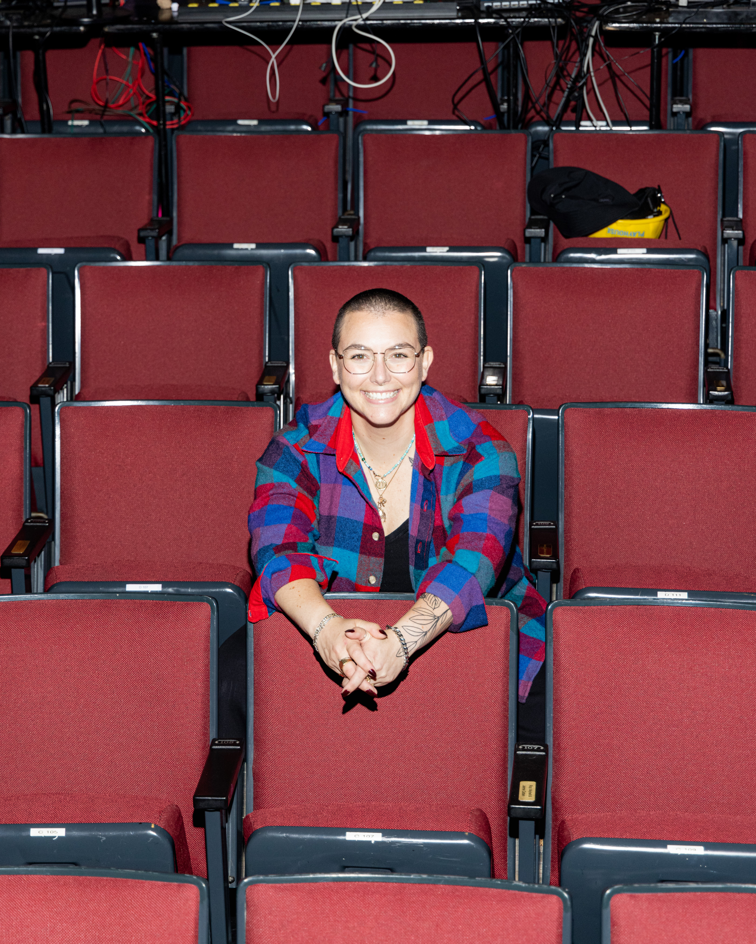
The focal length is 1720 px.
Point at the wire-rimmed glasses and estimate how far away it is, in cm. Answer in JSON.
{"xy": [389, 356], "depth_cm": 307.4}
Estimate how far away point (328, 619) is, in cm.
288.1
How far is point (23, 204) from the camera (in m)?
4.917
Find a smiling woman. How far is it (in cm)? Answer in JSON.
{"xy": [387, 507], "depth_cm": 321.6}
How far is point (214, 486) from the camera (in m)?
3.588
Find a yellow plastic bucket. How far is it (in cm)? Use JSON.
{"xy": [636, 227], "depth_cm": 455.8}
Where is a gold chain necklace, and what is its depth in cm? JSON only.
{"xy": [379, 477], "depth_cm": 323.1}
